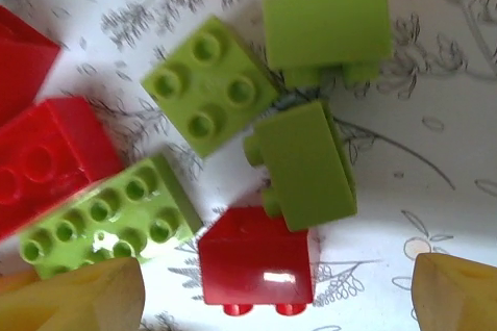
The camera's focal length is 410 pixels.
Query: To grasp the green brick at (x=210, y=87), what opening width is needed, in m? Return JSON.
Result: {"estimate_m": 0.03}
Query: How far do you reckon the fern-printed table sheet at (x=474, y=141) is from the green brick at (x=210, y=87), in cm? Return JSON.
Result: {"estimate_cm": 8}
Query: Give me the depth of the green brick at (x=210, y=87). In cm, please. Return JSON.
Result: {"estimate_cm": 12}
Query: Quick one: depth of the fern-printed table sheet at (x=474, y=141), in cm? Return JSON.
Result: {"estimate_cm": 13}
